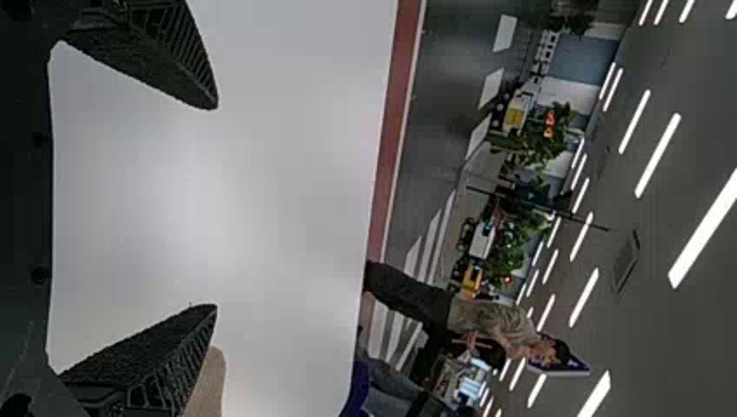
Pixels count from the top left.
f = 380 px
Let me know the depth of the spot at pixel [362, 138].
Approx. 54.5 cm
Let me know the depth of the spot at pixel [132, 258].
Approx. 26.7 cm
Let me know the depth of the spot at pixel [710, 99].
Approx. 417.3 cm
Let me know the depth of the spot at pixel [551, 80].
Approx. 933.2 cm
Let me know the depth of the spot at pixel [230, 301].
Approx. 38.5 cm
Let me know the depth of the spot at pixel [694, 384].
Approx. 295.5 cm
